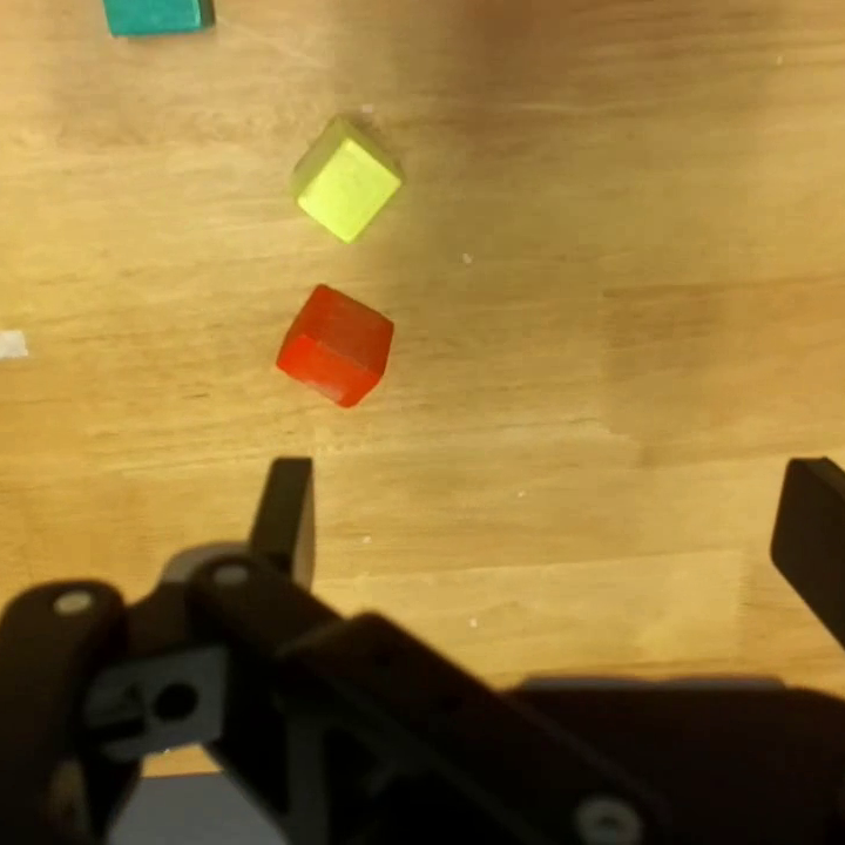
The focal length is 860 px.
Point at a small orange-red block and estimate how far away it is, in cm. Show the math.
Location: (336, 347)
Opposite edges: (294, 320), (383, 372)
Size in the image = sqrt((383 - 294)^2 + (372 - 320)^2) = 103 px
Physical size ≈ 4.3 cm
Distance = focal length * physical size / size in the image = 860 * 4.3 / 103 = 35.9 cm
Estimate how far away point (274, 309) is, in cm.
38.3
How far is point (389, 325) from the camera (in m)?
0.381
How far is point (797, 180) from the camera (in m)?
0.357
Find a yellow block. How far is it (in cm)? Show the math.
Location: (346, 180)
Opposite edges: (314, 217), (373, 143)
Size in the image = sqrt((373 - 314)^2 + (217 - 143)^2) = 95 px
Physical size ≈ 3.6 cm
Distance = focal length * physical size / size in the image = 860 * 3.6 / 95 = 32.6 cm
